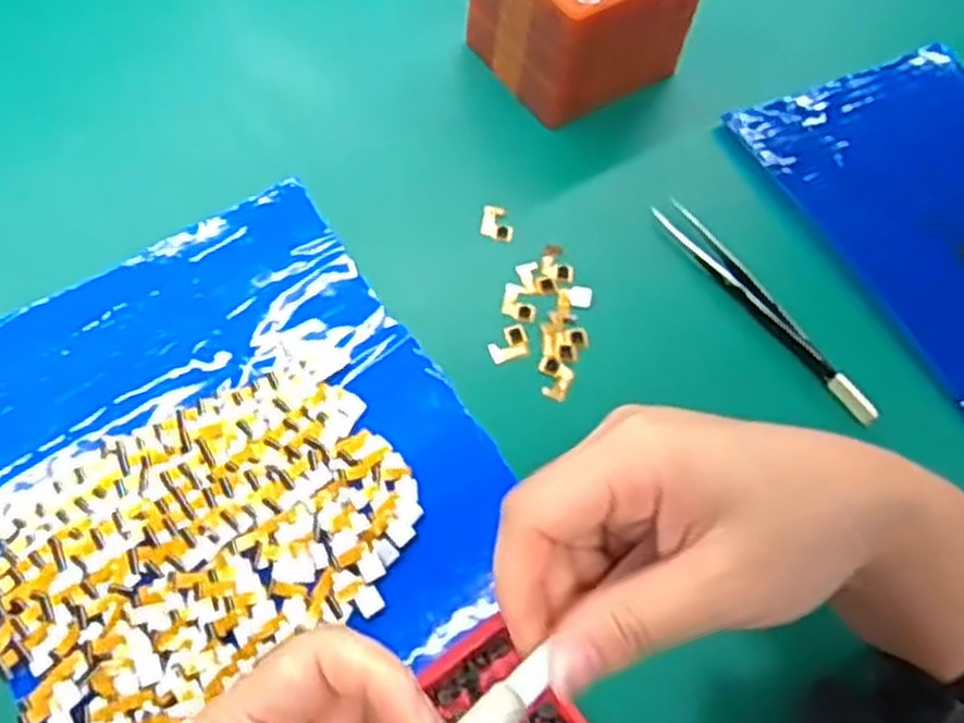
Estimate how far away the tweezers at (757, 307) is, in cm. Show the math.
Edge pixels: (658, 208), (874, 424)
Physical size parallel to the image plane ≈ 13.7 cm
Apparent size = sqrt((874 - 658)^2 + (424 - 208)^2) = 305 px
Focal length ≈ 870 px
Depth = focal length * physical size / apparent size = 870 * 13.7 / 305 = 39.1 cm
